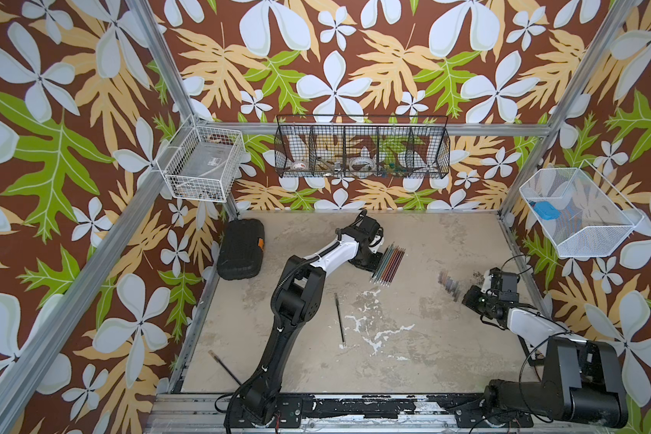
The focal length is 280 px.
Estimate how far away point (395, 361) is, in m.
0.846
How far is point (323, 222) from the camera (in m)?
1.203
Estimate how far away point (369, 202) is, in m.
1.242
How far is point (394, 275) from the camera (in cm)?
102.6
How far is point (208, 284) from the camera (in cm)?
106.7
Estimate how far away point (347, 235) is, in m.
0.772
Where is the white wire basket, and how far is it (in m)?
(196, 173), 0.830 m
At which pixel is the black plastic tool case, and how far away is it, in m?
(241, 251), 1.019 m
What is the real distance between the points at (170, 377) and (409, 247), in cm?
90.0
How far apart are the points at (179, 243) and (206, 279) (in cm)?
22.4
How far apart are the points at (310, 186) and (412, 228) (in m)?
0.465
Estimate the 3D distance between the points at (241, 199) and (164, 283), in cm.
51.2
